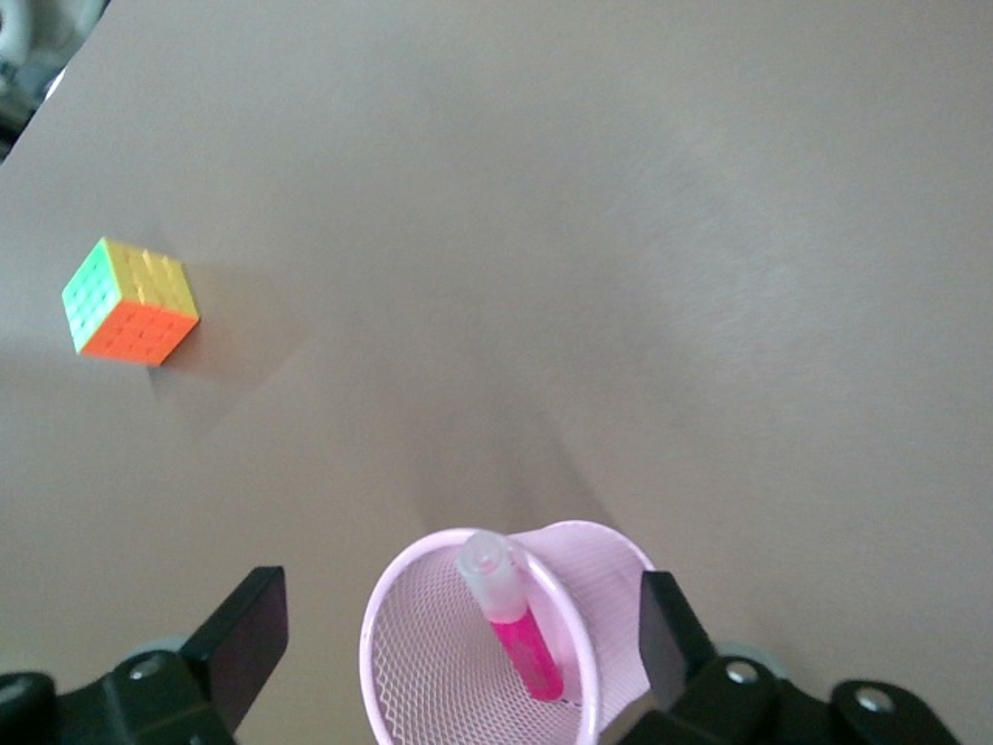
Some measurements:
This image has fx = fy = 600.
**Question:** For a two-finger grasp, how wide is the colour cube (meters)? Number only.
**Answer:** 0.094

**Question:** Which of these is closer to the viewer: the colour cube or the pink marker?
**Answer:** pink marker

